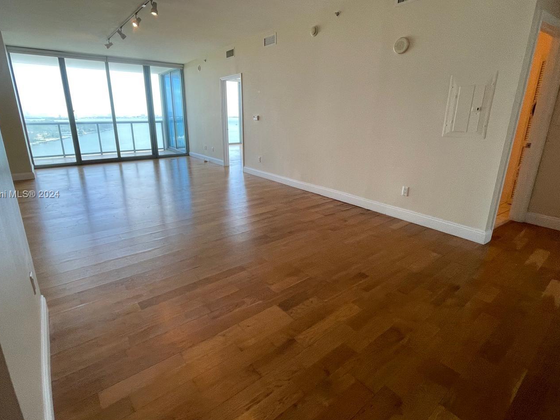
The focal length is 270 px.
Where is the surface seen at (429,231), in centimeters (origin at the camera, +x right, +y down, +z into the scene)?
(169, 23, 315)

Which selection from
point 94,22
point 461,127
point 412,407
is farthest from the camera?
point 94,22

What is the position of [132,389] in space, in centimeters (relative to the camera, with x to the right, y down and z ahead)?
(-72, 86, 133)

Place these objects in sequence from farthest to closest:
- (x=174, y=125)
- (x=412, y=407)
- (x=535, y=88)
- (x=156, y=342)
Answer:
(x=174, y=125), (x=535, y=88), (x=156, y=342), (x=412, y=407)

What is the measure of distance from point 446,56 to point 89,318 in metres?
3.81

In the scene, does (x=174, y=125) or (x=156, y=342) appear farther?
(x=174, y=125)

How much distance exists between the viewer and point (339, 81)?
368cm

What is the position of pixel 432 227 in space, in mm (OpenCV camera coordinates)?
(1755, 193, 3209)

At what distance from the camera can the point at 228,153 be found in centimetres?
654

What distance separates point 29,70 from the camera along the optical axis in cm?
571

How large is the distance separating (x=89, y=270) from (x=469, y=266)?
10.8ft

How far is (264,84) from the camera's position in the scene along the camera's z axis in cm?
488

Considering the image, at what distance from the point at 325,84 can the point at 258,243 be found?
8.46 ft

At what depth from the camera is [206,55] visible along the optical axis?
621cm

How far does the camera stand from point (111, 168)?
6305 mm

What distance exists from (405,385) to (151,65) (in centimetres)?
840

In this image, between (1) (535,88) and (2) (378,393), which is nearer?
(2) (378,393)

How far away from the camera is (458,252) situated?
270cm

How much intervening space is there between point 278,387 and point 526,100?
439cm

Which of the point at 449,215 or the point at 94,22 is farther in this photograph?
the point at 94,22

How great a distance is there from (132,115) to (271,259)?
7.03 metres

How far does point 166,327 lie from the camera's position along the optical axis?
1708 mm

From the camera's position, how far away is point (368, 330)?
174 cm
